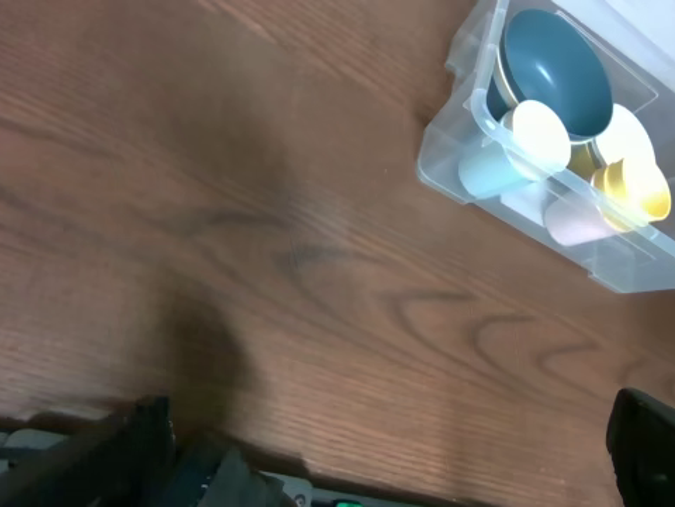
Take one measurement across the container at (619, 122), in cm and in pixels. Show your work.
True size: about 28.3 cm
Edge pixels: (550, 247), (660, 50)
Size in pixels = sqrt((660 - 550)^2 + (247 - 50)^2) = 226 px
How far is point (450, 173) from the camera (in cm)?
47.6
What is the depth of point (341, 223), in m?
0.45
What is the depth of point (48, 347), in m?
0.32
